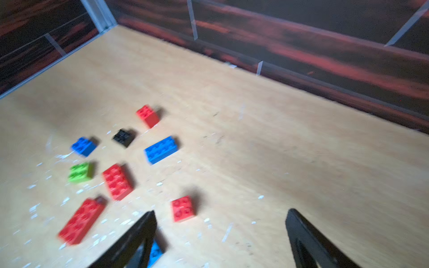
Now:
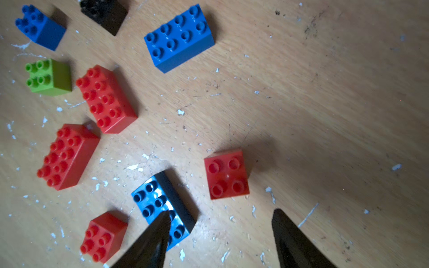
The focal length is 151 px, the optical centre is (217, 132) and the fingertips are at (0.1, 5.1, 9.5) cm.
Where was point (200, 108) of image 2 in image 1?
[170, 180]
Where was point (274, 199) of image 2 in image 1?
[210, 225]
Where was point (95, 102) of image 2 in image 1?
[112, 182]
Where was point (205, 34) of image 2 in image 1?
[174, 146]
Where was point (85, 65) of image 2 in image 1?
[104, 164]
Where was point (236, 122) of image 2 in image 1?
[189, 185]
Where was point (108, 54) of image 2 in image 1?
[120, 157]
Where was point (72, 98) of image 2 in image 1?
[92, 182]
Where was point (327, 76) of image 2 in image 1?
[227, 160]
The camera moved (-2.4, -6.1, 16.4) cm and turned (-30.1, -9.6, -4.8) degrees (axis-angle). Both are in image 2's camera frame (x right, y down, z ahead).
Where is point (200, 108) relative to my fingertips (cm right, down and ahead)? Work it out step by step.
Match in image 1: (170, 180)
Lens distortion: small, but non-square pixels can throw off triangulation
Depth by eye ≈ 15.8 cm
Right of the camera = (x − centre x) × depth / focal length = (200 − 217) × 15.8 / 151 = -1.8 cm
Down from the camera = (y − centre y) × depth / focal length = (108 − 132) × 15.8 / 151 = -2.5 cm
Offset = (right, down, depth) − fingertips = (-1.8, -2.5, 15.8) − (0.1, 5.1, 9.5) = (-1.9, -7.6, 6.3) cm
Is that point where the fingertips would close? no
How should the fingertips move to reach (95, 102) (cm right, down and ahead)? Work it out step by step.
Match in image 1: (112, 182)
Lens distortion: small
Without the rotation = (112, 182) rotated by (30.1, 9.6, 4.8) degrees = (147, 93)
Parallax in x = 147 − 95 = 52 px
Pixels from centre = 147 − 217 = -70 px
Depth = (focal length × move right − pixels from centre × move ahead) / parallax = (151 × (-2.4) − (-70) × 16.4) / 52 = (-362.4 − (-1148)) / 52 = 785.6 / 52 = 15.1 cm
Right of the camera ≈ -12.2 cm
Down from the camera ≈ -2.8 cm
Offset = (right, down, depth) − fingertips = (-12.2, -2.8, 15.1) − (0.1, 5.1, 9.5) = (-12.3, -7.9, 5.6) cm
Is that point where the fingertips would close? no
